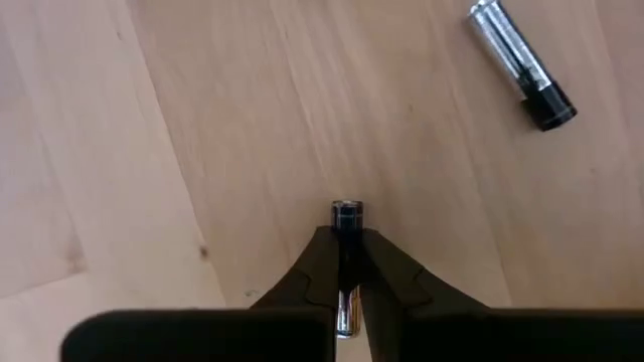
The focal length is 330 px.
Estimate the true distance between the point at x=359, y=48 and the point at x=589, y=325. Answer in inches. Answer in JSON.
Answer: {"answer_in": 2.9}
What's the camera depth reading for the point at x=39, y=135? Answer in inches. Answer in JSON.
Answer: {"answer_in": 3.8}
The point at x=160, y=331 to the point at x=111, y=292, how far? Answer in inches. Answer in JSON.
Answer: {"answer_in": 3.3}
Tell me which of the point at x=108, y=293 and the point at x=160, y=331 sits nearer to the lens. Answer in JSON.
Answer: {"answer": "point at x=160, y=331"}
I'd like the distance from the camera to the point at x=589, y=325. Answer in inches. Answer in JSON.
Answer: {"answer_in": 1.4}
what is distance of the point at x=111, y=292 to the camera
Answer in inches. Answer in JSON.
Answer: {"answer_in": 4.0}
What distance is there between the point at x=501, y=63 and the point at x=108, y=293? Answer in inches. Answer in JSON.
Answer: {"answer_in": 5.2}
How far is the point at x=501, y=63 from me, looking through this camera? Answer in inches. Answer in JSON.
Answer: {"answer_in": 3.3}
